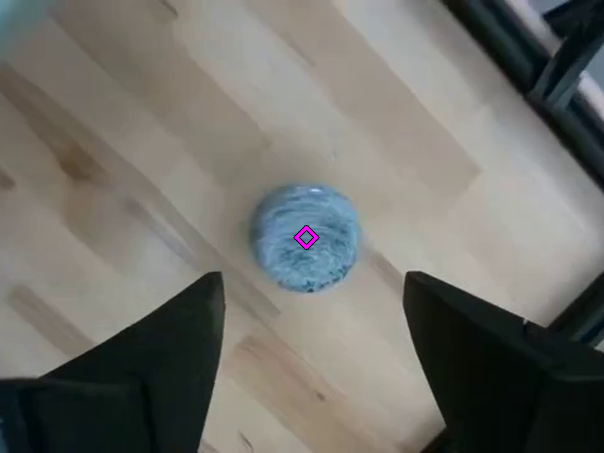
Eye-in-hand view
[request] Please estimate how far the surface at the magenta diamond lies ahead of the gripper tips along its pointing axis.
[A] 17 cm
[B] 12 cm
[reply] B
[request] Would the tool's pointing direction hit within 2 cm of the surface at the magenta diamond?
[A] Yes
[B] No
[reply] B
